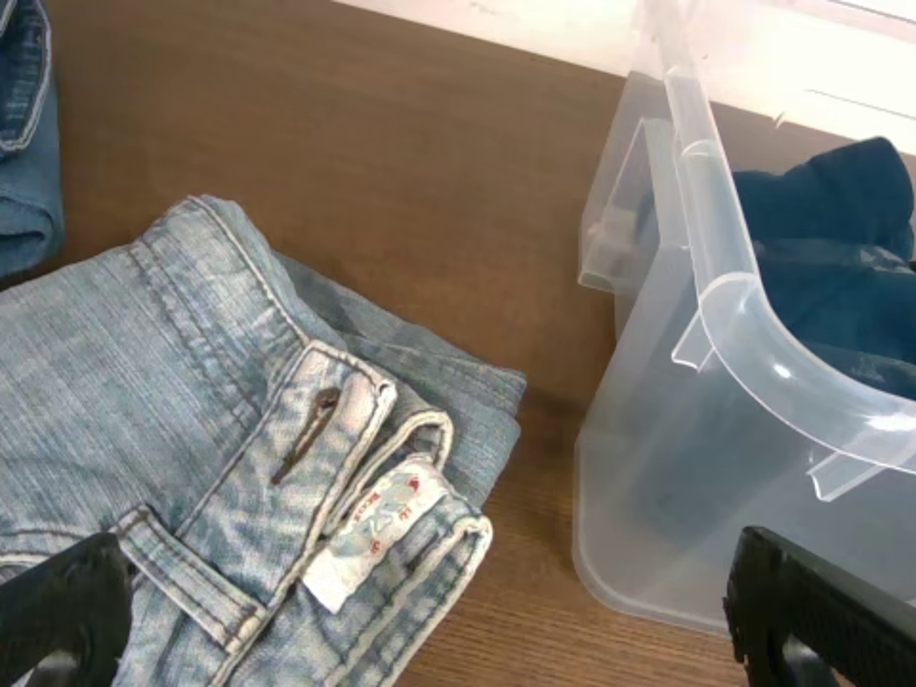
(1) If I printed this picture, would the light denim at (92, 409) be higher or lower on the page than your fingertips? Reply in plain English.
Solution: In the picture, the light denim at (92, 409) appears higher than the fingertips.
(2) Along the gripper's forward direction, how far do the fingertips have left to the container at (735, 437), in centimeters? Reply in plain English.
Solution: The remaining forward travel before the fingers are even with the container at (735, 437) is 5.2 cm.
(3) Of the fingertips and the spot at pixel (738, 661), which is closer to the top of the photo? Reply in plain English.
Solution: The fingertips are closer to the top edge than the spot at pixel (738, 661).
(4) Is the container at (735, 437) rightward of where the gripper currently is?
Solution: Yep
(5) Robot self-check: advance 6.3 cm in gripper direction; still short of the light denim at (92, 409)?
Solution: Yep
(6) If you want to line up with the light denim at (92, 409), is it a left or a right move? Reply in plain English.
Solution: The light denim at (92, 409) is positioned to the gripper's left.
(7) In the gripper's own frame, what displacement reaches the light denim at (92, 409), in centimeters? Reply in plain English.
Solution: Measured from the fingertips in the tool frame, the light denim at (92, 409) lies 10.5 cm to the left, 2.9 cm down and 9.1 cm forward.
